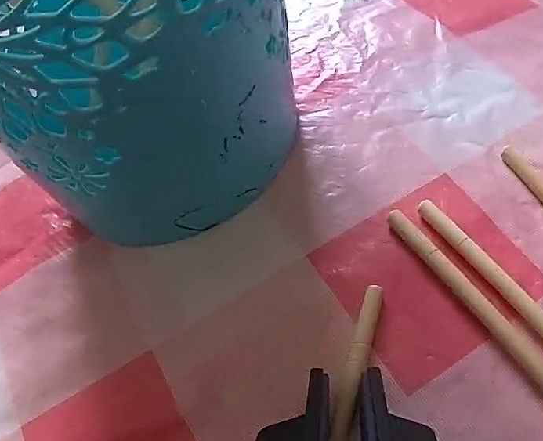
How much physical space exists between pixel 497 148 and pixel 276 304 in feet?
0.317

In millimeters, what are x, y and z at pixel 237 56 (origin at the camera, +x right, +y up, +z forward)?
(-10, 43, 122)

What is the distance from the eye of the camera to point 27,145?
11.9 centimetres

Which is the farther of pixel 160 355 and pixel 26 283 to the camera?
pixel 26 283

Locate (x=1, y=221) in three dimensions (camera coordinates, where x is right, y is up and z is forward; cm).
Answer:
(-12.0, 0.2, 19.1)

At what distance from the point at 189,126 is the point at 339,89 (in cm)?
8.7

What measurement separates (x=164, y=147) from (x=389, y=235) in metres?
0.074

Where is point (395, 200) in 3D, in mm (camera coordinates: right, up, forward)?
(41, 7, 157)

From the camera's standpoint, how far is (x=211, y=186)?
0.149 meters

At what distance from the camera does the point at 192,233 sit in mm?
164

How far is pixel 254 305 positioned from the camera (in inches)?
5.79

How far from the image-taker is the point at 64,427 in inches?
5.33

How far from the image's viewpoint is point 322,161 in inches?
6.79

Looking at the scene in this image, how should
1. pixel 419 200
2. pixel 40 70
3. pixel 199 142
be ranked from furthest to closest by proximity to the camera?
pixel 419 200 → pixel 199 142 → pixel 40 70

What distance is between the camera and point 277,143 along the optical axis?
16.3 centimetres

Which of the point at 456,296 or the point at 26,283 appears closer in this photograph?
the point at 456,296

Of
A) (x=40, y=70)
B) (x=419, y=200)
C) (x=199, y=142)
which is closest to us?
(x=40, y=70)

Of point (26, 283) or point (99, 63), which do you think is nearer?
point (99, 63)

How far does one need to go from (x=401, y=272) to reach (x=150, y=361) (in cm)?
8.3

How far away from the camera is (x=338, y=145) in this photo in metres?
0.176

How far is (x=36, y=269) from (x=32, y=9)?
118 mm

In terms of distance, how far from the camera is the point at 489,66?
0.184 metres
